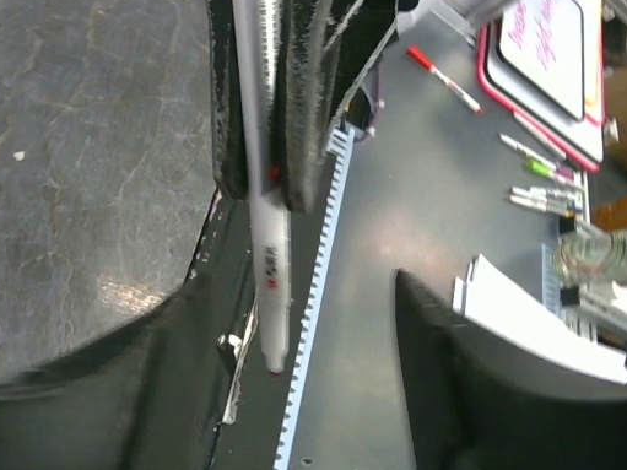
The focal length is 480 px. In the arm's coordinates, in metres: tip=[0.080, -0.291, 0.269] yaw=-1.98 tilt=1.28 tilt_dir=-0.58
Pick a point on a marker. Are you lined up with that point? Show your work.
Marker: pixel (259, 108)
Going straight down, the gripper lands at: (132, 357)
Gap right in the image ≈ -0.032 m, after correcting for the viewing angle (in raw pixels, the point is right of the landing spot)
Gap up in the image ≈ 0.030 m
Image right, in the arm's axes = (cos(yaw), sin(yaw)) = (cos(-1.98), sin(-1.98)) = (-0.398, -0.917)
Image up, in the arm's axes = (-sin(yaw), cos(yaw)) = (0.917, -0.398)
Move = gap right × image right + gap up × image up = -0.032 × (-0.398, -0.917) + 0.030 × (0.917, -0.398) = (0.040, 0.017) m
New position = tip + move = (0.080, -0.291) + (0.040, 0.017) = (0.120, -0.274) m
Length of the move = √(0.040² + 0.017²) = 0.043 m
Lined up (within 0.02 m)? 0.043 ≥ 0.02, so no
